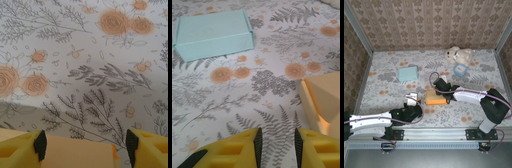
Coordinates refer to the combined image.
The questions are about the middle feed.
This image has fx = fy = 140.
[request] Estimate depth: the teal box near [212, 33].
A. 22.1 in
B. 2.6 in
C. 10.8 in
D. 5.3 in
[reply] C
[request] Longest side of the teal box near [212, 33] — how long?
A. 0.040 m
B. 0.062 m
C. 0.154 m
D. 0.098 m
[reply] C
